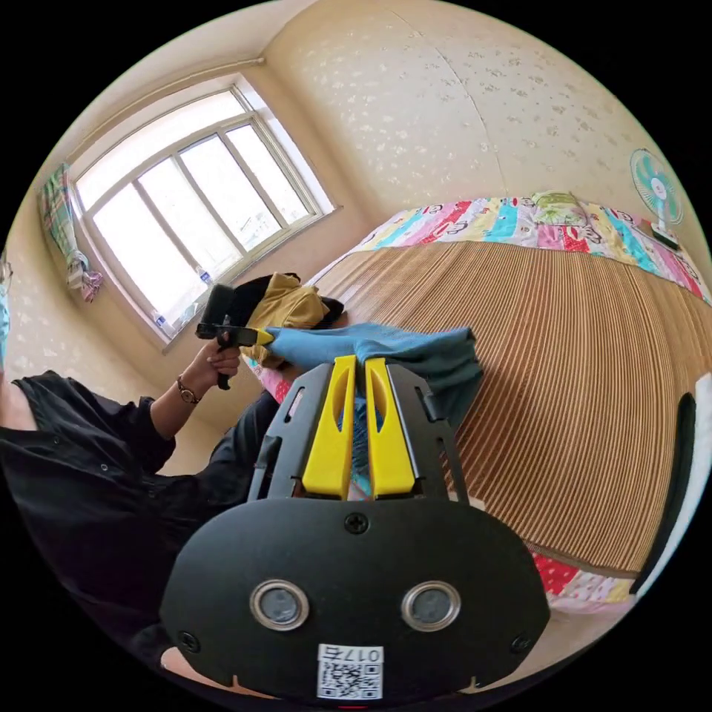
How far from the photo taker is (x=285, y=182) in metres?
1.320

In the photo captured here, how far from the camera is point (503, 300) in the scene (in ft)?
1.299

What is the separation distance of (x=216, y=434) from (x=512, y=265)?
1.984 m

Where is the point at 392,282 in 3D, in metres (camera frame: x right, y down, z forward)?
(0.122, -0.273, 0.661)

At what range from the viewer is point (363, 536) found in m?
0.042

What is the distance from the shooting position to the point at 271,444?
0.070 m

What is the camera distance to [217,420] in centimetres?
141.3

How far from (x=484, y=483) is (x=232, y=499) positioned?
488mm

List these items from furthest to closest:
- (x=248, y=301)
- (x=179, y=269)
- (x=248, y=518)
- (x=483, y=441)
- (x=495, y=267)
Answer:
(x=179, y=269), (x=248, y=301), (x=495, y=267), (x=483, y=441), (x=248, y=518)

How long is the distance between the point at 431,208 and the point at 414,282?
103.7 centimetres

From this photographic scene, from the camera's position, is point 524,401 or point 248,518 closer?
point 248,518

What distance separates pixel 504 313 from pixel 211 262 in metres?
1.714

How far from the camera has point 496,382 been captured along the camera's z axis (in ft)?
0.973

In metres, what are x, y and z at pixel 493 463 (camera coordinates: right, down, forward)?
(0.181, 0.131, 0.221)

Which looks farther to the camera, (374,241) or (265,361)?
(374,241)

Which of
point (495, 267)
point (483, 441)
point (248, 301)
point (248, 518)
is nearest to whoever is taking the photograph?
point (248, 518)

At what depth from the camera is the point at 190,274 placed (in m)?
1.107

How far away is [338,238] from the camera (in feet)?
5.050

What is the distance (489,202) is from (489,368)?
1.185m

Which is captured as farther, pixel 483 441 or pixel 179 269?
pixel 179 269

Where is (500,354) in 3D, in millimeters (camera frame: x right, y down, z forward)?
(261, -17, 325)

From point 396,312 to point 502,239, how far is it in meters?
0.510

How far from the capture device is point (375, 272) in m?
0.781
